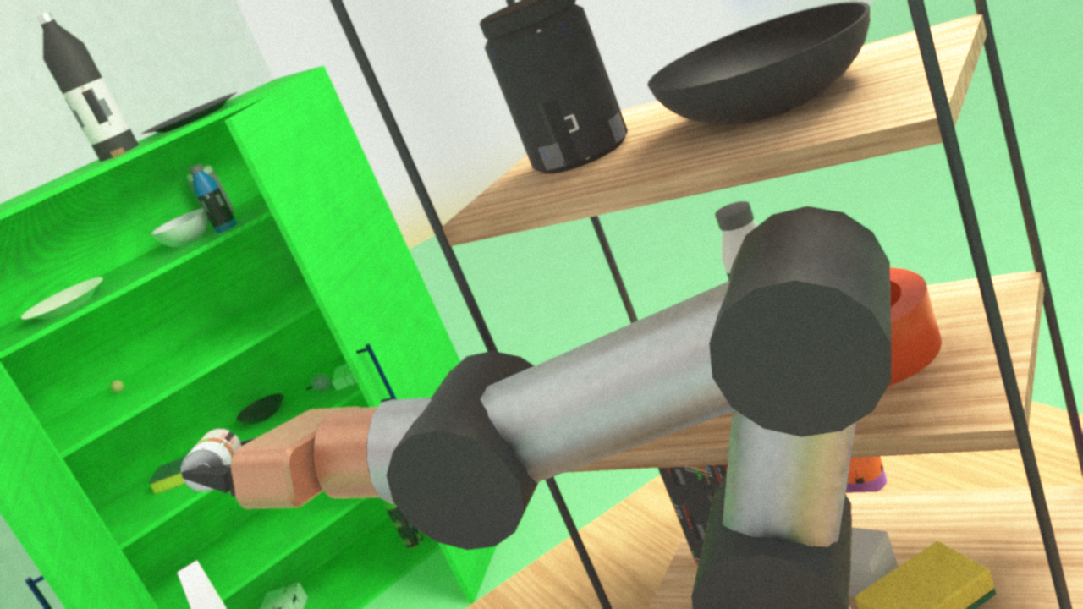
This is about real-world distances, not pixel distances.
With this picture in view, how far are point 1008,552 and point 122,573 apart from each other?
5.785ft

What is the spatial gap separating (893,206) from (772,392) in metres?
3.091

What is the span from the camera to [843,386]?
0.555 meters

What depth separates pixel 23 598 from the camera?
112.42 inches

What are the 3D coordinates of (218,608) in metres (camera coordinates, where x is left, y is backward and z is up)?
(0.283, -0.898, -0.267)

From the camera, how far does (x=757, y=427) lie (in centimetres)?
60.7

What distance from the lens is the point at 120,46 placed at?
4.129 metres

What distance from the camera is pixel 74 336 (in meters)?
2.312

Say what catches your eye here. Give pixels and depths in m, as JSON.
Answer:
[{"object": "battery", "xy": [211, 453], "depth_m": 0.766}]

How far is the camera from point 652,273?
3730 millimetres

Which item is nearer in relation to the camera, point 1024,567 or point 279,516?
point 1024,567

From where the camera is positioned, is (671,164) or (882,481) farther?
(882,481)

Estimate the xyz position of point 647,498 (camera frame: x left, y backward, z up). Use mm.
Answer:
(-122, -1173, -223)

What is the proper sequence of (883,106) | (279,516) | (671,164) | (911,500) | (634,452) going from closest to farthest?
(883,106) < (671,164) < (634,452) < (911,500) < (279,516)

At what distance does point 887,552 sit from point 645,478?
164.7 cm

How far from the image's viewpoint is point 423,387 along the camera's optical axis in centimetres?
234.5

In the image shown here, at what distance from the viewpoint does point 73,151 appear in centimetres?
364.6

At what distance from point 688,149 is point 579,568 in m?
0.550
